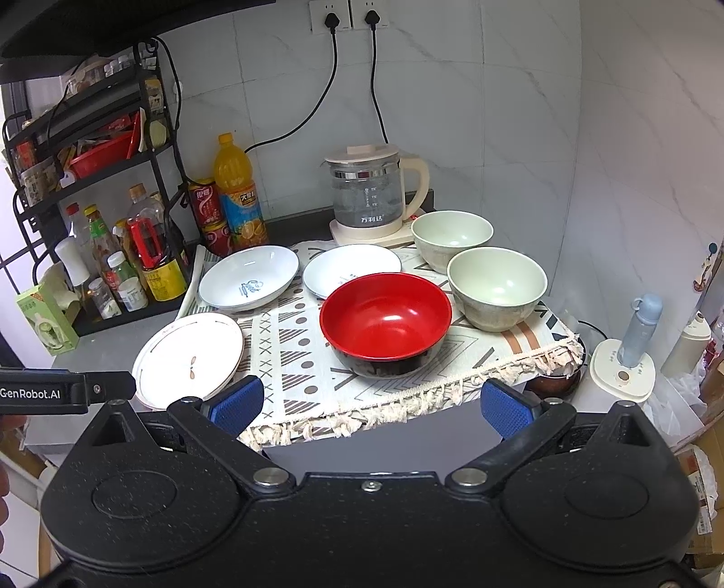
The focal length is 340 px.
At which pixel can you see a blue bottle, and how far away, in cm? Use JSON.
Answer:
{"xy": [640, 332], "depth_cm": 59.2}

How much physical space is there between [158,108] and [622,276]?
4.192 feet

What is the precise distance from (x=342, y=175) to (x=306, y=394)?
1.320 feet

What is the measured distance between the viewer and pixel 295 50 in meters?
0.548

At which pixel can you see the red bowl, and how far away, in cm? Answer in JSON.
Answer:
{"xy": [385, 321], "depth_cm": 47.6}

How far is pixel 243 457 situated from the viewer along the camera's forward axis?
6.1 centimetres

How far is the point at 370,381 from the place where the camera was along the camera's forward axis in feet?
1.385

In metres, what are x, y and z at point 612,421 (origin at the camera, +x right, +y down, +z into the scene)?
(0.064, 0.032, 0.068)

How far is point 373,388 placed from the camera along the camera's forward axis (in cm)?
41.4

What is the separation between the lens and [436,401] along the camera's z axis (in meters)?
0.408

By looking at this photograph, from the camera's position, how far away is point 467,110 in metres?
0.720

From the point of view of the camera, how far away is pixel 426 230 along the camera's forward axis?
630 millimetres

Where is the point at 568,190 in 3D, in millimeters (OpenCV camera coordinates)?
(664, -365, 949)

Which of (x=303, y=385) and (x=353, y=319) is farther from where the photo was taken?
(x=353, y=319)

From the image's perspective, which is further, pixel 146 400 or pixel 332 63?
pixel 332 63

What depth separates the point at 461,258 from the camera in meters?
0.505

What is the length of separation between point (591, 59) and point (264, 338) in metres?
1.129

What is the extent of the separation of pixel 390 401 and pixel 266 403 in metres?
0.158

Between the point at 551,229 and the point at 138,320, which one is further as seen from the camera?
the point at 551,229
